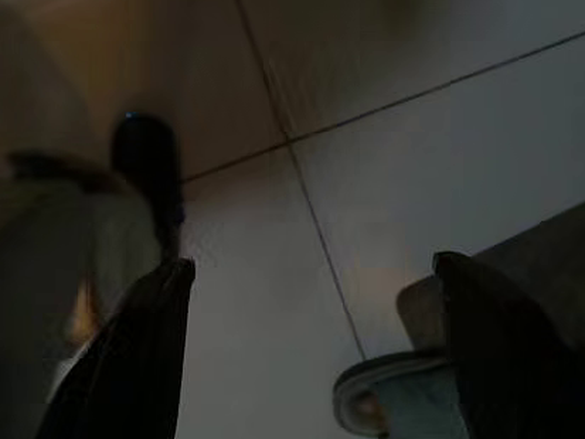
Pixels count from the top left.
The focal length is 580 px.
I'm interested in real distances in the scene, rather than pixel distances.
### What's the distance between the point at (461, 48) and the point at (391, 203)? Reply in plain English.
My estimate is 18.7 centimeters.

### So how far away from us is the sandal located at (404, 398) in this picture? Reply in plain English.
Close to 68.5 centimeters.

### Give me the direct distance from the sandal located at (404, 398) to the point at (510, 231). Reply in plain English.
It's about 23.5 centimeters.

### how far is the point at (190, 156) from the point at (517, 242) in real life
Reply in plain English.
It comes to 40.2 centimeters.

